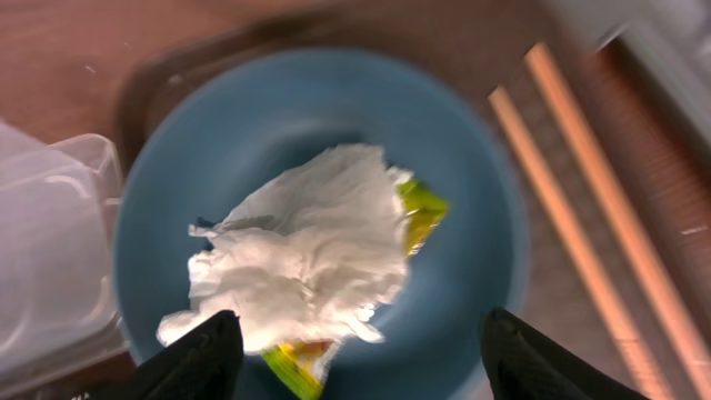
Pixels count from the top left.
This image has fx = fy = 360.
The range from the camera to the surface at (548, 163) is 23.1cm.
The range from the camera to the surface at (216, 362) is 7.9cm.
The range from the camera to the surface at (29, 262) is 21.5cm.
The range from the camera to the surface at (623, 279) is 21.5cm.
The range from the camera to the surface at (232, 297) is 18.1cm.
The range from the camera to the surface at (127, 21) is 26.3cm.
